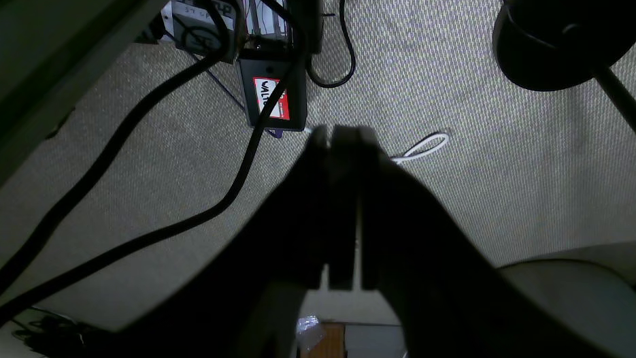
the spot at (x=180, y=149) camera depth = 78.8 centimeters
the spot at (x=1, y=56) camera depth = 14.8 centimeters
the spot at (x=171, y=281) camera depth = 124.8 centimeters
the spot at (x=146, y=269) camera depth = 119.0 centimeters
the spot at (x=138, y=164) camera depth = 83.4 centimeters
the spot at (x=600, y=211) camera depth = 84.2 centimeters
